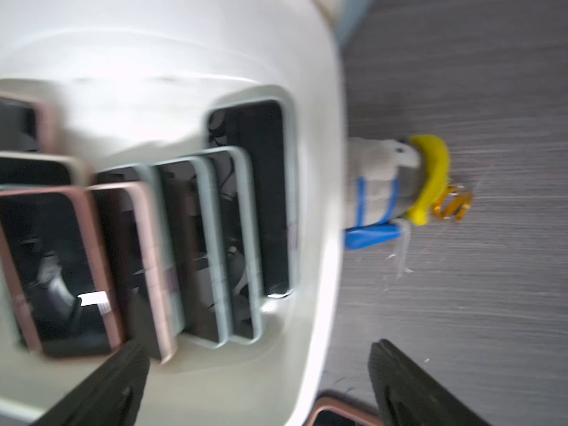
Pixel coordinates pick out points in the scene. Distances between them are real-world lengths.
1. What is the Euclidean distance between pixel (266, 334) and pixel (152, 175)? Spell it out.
One hundred sixty-one millimetres.
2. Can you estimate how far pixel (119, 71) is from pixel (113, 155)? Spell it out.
Sixty-nine millimetres.
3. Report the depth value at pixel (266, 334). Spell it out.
Two hundred fourteen millimetres.
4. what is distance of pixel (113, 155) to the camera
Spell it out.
Two hundred thirteen millimetres.
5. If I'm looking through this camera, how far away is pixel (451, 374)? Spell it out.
Two hundred sixteen millimetres.
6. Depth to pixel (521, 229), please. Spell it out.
One hundred eighty-nine millimetres.
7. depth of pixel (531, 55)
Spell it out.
One hundred seventy-two millimetres.
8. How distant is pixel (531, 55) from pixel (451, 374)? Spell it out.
Two hundred thirty-five millimetres.
